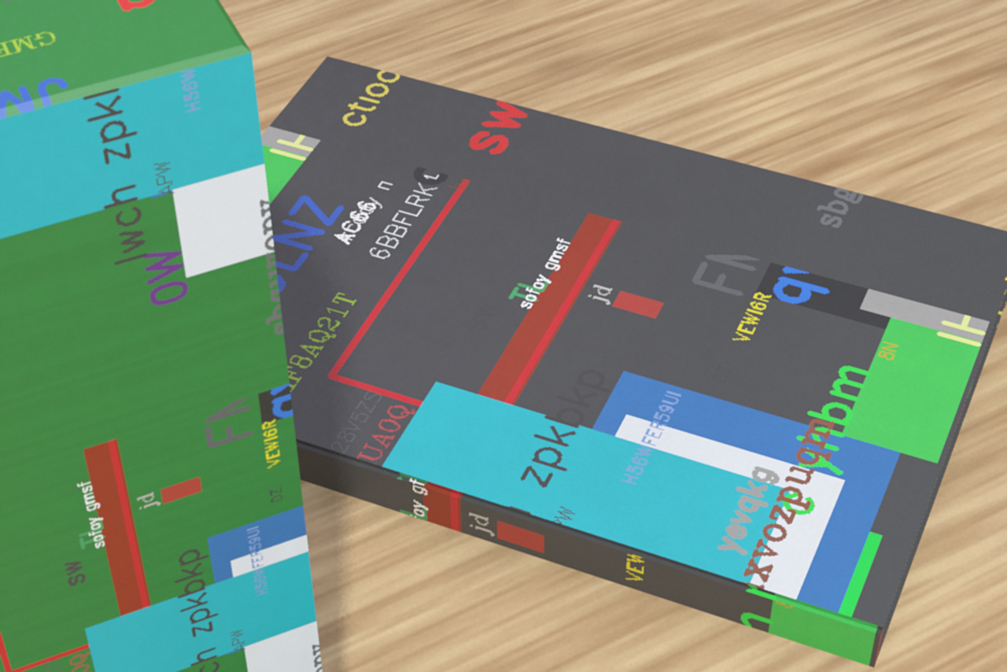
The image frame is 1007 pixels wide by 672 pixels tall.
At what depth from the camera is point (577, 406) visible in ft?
1.350

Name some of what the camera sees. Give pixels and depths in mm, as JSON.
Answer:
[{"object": "book", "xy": [624, 349], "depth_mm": 423}]

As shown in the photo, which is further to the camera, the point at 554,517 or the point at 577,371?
the point at 577,371

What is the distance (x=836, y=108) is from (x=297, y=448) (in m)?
0.178

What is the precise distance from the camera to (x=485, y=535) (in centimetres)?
39.9

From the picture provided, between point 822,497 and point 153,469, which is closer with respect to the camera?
point 153,469

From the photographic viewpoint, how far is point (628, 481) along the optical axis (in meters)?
0.396

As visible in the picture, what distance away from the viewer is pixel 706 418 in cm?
40.9

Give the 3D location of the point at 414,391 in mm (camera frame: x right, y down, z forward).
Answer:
(-19, 12, 415)

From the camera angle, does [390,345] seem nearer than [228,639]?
No

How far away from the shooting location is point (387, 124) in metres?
0.480

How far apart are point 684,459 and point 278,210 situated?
0.118 metres

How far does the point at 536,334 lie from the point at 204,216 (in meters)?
0.186

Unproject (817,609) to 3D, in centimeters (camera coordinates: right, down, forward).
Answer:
(5.9, 5.2, 37.4)

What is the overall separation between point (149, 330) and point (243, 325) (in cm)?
1.3

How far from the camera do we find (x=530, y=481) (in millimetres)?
396

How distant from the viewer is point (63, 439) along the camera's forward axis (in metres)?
0.261

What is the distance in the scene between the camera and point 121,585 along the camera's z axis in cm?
28.4
